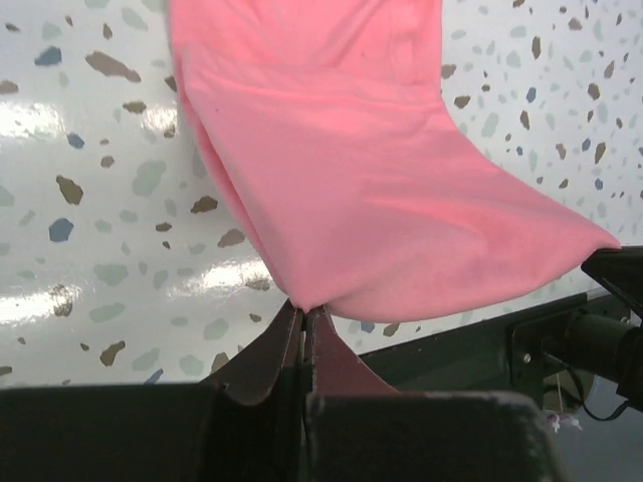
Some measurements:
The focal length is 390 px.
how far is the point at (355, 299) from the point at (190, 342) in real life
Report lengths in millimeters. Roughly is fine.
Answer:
177mm
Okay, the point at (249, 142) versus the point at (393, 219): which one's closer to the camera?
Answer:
the point at (393, 219)
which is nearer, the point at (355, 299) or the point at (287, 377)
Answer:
the point at (287, 377)
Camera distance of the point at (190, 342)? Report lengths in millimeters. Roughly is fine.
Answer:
284mm
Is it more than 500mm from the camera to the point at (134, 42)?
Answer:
nope
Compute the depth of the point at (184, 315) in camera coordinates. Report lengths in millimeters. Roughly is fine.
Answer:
280mm
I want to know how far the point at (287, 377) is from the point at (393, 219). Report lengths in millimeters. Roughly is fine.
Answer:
137mm
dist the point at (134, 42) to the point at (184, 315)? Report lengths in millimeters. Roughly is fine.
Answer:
184mm
